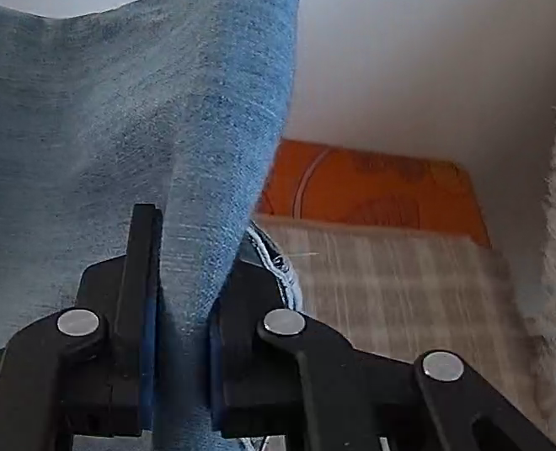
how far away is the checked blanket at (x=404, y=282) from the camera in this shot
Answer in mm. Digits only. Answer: 372
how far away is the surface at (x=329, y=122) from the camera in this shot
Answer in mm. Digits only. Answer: 424
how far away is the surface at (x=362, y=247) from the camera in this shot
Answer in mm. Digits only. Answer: 382
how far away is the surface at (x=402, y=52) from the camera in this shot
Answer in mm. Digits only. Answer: 376
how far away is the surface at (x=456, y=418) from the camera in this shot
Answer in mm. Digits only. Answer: 70
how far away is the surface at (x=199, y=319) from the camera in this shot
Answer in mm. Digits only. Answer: 95
